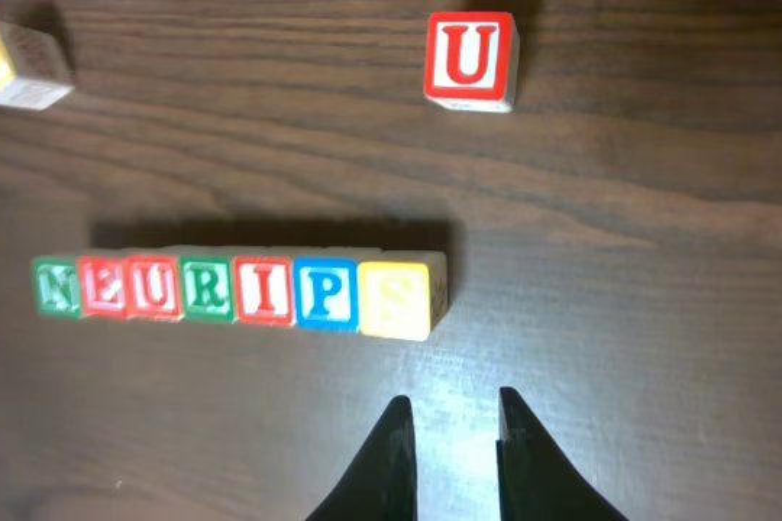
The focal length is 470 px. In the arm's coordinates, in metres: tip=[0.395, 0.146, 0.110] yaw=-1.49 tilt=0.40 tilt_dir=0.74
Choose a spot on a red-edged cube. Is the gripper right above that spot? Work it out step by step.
Red-edged cube: at (151, 269)
Going straight down, the gripper lands at: (510, 307)
Error right in the image ≈ -0.164 m
Error up in the image ≈ 0.014 m
Image right, in the arm's axes = (cos(yaw), sin(yaw)) = (cos(-1.49), sin(-1.49)) = (0.081, -0.997)
Image up, in the arm's axes = (-sin(yaw), cos(yaw)) = (0.997, 0.081)
Move = error right × image right + error up × image up = -0.164 × (0.081, -0.997) + 0.014 × (0.997, 0.081) = (0.001, 0.165) m
New position = tip + move = (0.395, 0.146) + (0.001, 0.165) = (0.396, 0.311) m
Distance to move = √(0.001² + 0.165²) = 0.165 m
Lined up (within 0.02 m)? 0.165 ≥ 0.02, so no
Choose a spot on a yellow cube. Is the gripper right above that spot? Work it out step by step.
Yellow cube: at (403, 280)
Going straight down, the gripper lands at: (510, 307)
Error right in the image ≈ -0.039 m
Error up in the image ≈ 0.015 m
Image right, in the arm's axes = (cos(yaw), sin(yaw)) = (cos(-1.49), sin(-1.49)) = (0.081, -0.997)
Image up, in the arm's axes = (-sin(yaw), cos(yaw)) = (0.997, 0.081)
Move = error right × image right + error up × image up = -0.039 × (0.081, -0.997) + 0.015 × (0.997, 0.081) = (0.012, 0.040) m
New position = tip + move = (0.395, 0.146) + (0.012, 0.040) = (0.407, 0.186) m
Distance to move = √(0.012² + 0.040²) = 0.042 m
Lined up (within 0.02 m)? 0.042 ≥ 0.02, so no
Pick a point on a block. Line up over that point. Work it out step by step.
Block: at (472, 38)
Going straight down, the gripper lands at: (510, 307)
Error right in the image ≈ -0.011 m
Error up in the image ≈ 0.103 m
Image right, in the arm's axes = (cos(yaw), sin(yaw)) = (cos(-1.49), sin(-1.49)) = (0.081, -0.997)
Image up, in the arm's axes = (-sin(yaw), cos(yaw)) = (0.997, 0.081)
Move = error right × image right + error up × image up = -0.011 × (0.081, -0.997) + 0.103 × (0.997, 0.081) = (0.102, 0.019) m
New position = tip + move = (0.395, 0.146) + (0.102, 0.019) = (0.497, 0.165) m
Distance to move = √(0.102² + 0.019²) = 0.104 m
Lined up before the move (within 0.02 m)? 0.104 ≥ 0.02, so no
